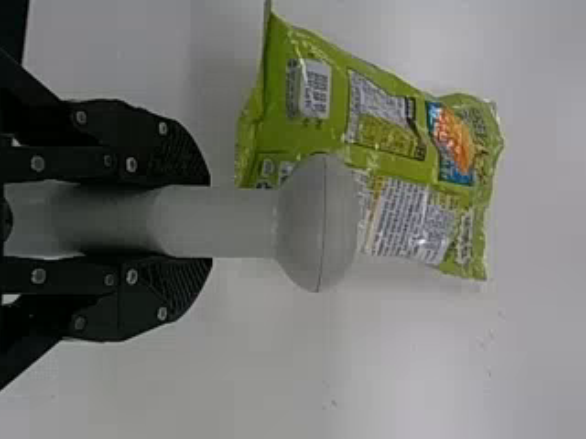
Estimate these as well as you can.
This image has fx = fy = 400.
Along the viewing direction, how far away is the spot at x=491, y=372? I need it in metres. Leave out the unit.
0.36
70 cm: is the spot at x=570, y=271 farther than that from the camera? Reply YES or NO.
NO
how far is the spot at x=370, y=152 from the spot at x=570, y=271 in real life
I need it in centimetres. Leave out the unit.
30
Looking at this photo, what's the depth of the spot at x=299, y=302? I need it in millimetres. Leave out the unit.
304
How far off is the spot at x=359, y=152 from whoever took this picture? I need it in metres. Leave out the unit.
0.27
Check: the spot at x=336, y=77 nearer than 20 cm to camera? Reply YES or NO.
NO
